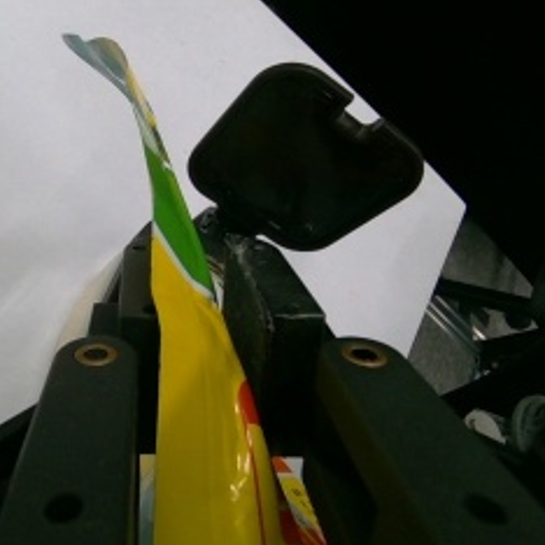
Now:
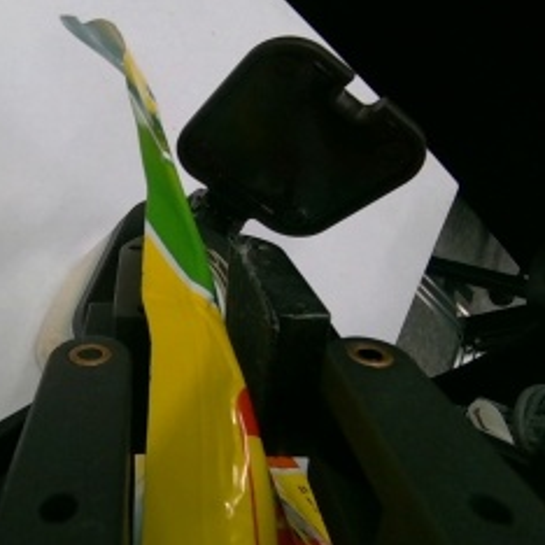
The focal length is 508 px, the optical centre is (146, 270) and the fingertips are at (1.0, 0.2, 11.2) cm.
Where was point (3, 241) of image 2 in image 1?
[21, 256]
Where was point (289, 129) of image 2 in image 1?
[294, 148]
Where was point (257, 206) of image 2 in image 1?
[265, 222]
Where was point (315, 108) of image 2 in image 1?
[317, 128]
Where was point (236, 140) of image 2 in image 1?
[244, 159]
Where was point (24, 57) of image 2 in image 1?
[42, 85]
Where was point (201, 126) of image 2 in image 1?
[210, 147]
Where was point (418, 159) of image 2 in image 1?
[416, 176]
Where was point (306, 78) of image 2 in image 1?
[307, 100]
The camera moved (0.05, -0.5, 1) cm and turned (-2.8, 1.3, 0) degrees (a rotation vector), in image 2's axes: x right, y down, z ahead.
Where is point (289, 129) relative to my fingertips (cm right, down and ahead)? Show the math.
Same point in image 1: (294, 148)
Lens distortion: small
Without the rotation = (294, 148) rotated by (2.8, -1.3, 0) degrees = (283, 122)
Disparity in y = 122 − 129 = -7 px, too small to triangulate
Estimated depth ≈ 18.0 cm
Right of the camera = (x − centre x) × depth / focal length = (289 − 146) × 18.0 / 508 = 5.1 cm
Down from the camera = (y − centre y) × depth / focal length = (129 − 270) × 18.0 / 508 = -5.0 cm
Offset = (right, down, depth) − fingertips = (5.1, -5.0, 18.0) − (1.0, 0.2, 11.2) = (4.1, -5.2, 6.8) cm
Between the fingers? no
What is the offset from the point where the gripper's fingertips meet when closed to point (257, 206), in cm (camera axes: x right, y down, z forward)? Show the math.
Same point in image 1: (265, 222)
Lens distortion: small
Without the rotation = (265, 222) rotated by (2.8, -1.3, 0) degrees = (254, 197)
Disparity in y = 197 − 206 = -9 px, too small to triangulate
Estimated depth ≈ 21.4 cm
Right of the camera = (x − centre x) × depth / focal length = (257 − 146) × 21.4 / 508 = 4.7 cm
Down from the camera = (y − centre y) × depth / focal length = (206 − 270) × 21.4 / 508 = -2.7 cm
Offset = (right, down, depth) − fingertips = (4.7, -2.7, 21.4) − (1.0, 0.2, 11.2) = (3.7, -2.9, 10.2) cm
Between the fingers? no
